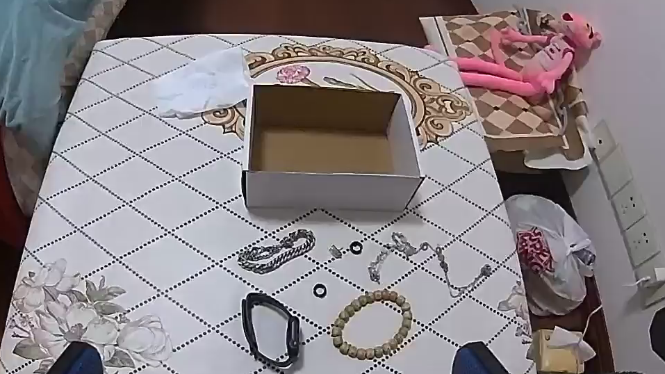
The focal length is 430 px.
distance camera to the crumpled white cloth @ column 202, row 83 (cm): 53.5
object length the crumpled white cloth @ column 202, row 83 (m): 0.131
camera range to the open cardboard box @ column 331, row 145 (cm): 50.1
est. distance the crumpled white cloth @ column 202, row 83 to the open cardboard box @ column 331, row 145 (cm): 18.9
